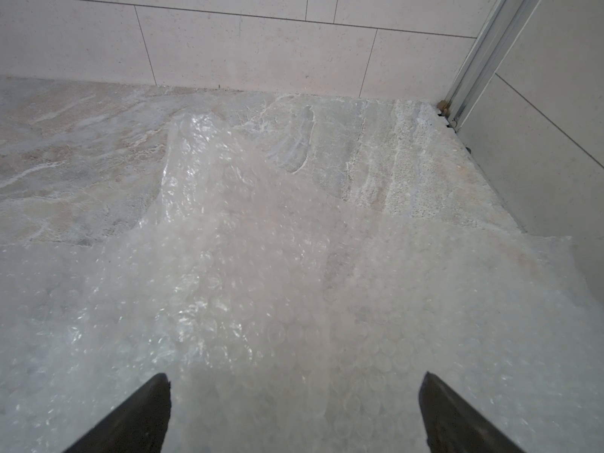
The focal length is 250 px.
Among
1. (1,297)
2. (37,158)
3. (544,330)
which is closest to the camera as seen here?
(1,297)

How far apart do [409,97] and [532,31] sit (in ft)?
0.467

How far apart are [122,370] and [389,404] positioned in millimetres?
155

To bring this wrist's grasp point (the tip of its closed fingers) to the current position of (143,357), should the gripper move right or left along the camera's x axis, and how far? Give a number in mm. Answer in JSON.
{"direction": "left", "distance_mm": 92}

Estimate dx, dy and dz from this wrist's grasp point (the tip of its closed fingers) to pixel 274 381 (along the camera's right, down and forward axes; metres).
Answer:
(-0.014, 0.032, 0.053)

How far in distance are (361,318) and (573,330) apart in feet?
0.515

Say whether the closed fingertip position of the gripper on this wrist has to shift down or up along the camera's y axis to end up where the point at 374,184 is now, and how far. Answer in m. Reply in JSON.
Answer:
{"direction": "up", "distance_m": 0.093}

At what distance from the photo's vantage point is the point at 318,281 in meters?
0.188

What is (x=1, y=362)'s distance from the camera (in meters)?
0.135

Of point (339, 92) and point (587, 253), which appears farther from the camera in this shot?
point (339, 92)

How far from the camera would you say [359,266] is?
0.200m

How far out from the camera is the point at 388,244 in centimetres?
21.8

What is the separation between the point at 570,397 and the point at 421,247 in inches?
4.75

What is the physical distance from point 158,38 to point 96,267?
0.939ft

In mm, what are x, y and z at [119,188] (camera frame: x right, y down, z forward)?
(-166, -32, 226)

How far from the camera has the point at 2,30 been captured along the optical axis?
11.59 inches

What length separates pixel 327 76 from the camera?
372 mm

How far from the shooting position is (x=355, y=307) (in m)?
0.179

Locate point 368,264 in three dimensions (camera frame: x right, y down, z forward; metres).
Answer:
(0.053, 0.028, 0.203)

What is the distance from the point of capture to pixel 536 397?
158mm

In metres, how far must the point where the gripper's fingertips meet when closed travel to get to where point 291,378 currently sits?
0.063

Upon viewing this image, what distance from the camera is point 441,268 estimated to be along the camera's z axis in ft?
0.686

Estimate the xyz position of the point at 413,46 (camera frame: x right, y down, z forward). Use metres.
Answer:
(0.154, -0.230, 0.361)

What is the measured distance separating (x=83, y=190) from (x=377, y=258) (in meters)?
0.261

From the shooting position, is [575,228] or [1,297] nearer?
[1,297]

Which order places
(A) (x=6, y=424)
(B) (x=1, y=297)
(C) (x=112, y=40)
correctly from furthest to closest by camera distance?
(C) (x=112, y=40)
(B) (x=1, y=297)
(A) (x=6, y=424)
